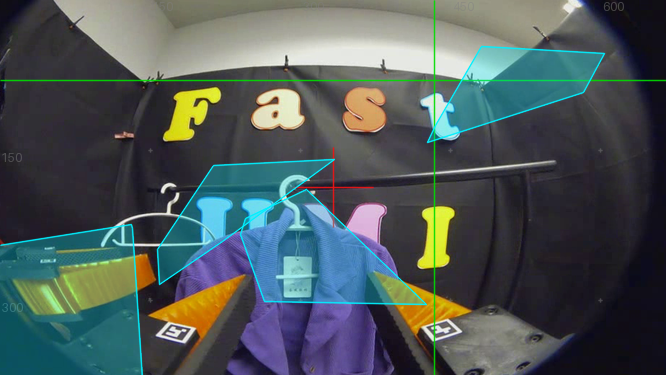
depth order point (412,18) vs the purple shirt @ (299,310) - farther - Point (412,18).
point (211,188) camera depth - 42.7cm.
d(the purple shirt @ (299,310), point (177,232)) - 72.1cm.
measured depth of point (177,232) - 77.3cm.
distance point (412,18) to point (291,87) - 155.7cm.
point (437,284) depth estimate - 82.9cm.
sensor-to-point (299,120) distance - 89.7cm.
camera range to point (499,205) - 91.9cm.
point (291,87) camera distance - 92.3cm.
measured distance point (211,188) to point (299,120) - 57.7cm.
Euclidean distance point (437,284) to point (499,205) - 52.2cm.
